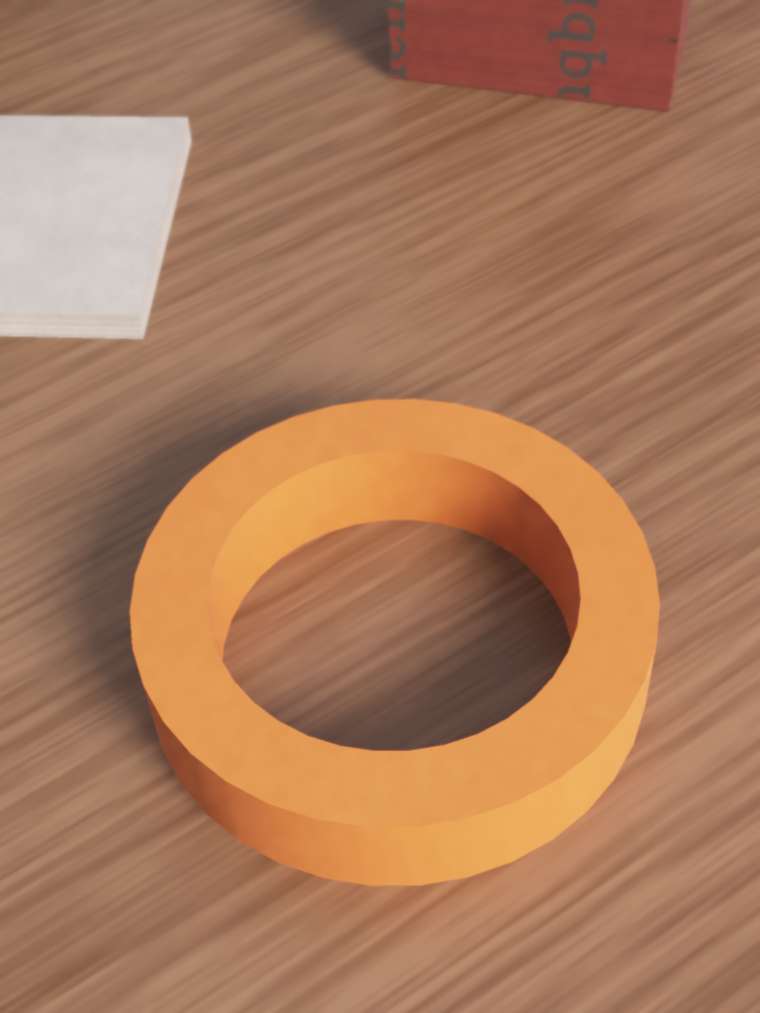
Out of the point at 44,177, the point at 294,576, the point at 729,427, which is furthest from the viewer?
the point at 44,177

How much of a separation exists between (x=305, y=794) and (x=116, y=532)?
0.325ft

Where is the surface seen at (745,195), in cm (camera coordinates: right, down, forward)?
(10.2, -8.7, 41.7)

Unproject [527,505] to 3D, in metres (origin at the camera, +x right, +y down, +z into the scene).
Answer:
(0.032, 0.000, 0.321)

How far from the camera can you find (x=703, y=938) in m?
0.28

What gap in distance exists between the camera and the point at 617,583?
0.993 feet

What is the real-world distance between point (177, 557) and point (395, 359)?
96mm

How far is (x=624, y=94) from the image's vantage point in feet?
1.45

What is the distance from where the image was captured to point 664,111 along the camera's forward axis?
44.3cm

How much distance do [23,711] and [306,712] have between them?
0.198 feet

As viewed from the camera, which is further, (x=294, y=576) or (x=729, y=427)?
(x=729, y=427)

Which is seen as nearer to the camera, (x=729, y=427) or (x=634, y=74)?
(x=729, y=427)

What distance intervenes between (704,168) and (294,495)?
175 mm

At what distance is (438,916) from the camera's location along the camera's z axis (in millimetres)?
284

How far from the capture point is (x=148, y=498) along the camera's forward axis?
354 millimetres

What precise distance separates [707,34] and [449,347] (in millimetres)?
162

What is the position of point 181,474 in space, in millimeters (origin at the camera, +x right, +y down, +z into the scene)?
(-48, -8, 358)

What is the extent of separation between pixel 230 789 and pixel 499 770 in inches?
1.99

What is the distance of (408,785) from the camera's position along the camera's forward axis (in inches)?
10.81

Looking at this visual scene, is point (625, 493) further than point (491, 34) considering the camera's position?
No

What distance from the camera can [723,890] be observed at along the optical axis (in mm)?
285

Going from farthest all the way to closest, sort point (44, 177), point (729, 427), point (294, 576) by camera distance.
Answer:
point (44, 177) → point (729, 427) → point (294, 576)

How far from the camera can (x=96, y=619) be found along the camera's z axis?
1.087 ft
